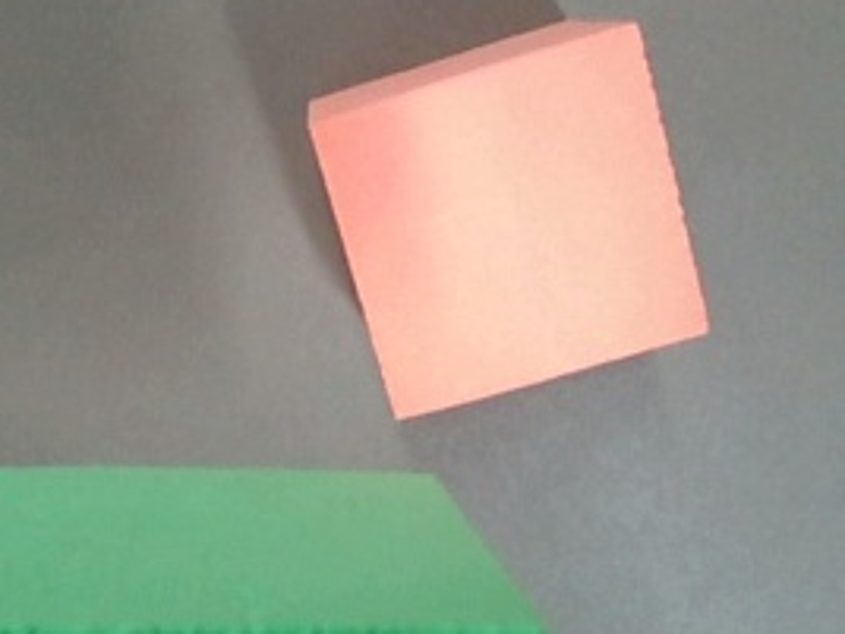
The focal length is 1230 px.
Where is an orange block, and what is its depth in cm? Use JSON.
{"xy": [502, 184], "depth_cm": 22.4}
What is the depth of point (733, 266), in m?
0.286
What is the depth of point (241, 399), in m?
0.294
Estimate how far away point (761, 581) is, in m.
0.302
